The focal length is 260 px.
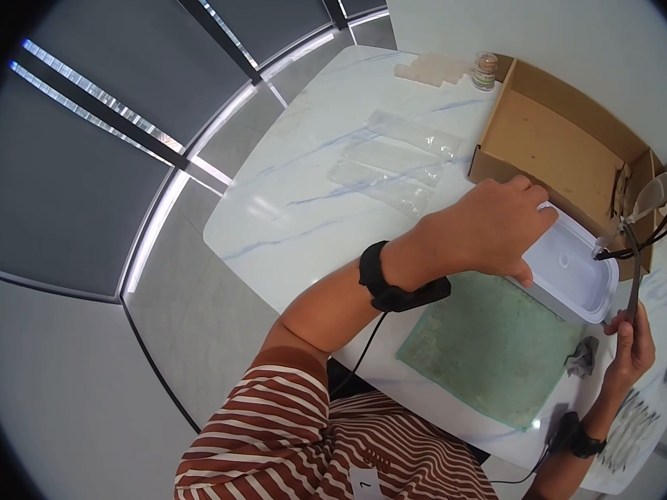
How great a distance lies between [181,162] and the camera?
181.1 cm

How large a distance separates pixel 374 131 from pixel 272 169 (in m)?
0.207

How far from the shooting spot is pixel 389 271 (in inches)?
8.56

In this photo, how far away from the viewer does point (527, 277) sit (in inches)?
8.39

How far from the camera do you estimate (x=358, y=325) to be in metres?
0.286

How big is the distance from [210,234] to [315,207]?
0.247 metres

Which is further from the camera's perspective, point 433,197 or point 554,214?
point 433,197

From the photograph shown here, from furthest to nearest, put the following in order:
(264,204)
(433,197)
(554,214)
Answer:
(264,204), (433,197), (554,214)

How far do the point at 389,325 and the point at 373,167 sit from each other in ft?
0.812

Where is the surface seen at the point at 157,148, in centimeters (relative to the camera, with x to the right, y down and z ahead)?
(-140.6, -80.3, 154.6)

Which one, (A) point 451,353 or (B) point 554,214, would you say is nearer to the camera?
(B) point 554,214

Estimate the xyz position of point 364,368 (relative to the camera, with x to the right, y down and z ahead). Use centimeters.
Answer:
(4.2, 16.7, 33.3)

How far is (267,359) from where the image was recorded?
0.785ft

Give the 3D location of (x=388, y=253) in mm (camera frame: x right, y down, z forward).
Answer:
(49, 3, 223)

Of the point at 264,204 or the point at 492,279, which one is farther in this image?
the point at 264,204

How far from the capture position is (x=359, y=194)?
0.393m

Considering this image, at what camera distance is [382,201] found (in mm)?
377

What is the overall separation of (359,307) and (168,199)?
7.592ft

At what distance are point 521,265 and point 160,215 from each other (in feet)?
8.223

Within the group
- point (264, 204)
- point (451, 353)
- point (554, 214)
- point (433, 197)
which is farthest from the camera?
point (264, 204)

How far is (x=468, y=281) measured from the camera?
308 millimetres

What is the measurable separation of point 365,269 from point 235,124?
1.943 m

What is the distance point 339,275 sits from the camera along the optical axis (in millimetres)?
286
